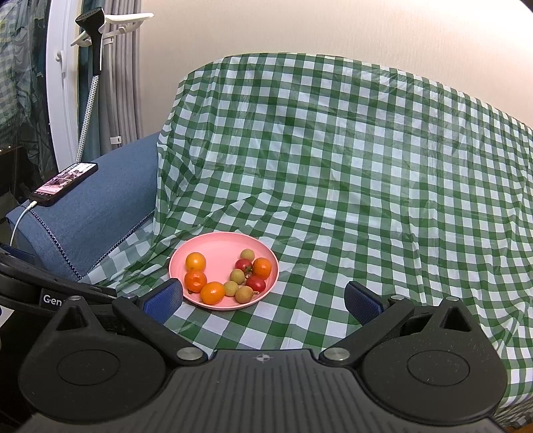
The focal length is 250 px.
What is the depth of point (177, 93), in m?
0.708
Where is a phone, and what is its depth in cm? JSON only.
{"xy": [63, 181], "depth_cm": 35.0}
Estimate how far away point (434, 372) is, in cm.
4.1
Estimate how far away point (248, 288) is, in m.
0.395
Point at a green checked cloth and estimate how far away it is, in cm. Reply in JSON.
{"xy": [366, 166], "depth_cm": 65.8}
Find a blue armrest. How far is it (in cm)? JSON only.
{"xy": [99, 199], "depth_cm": 39.0}
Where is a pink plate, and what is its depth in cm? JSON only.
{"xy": [217, 244], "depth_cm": 50.6}
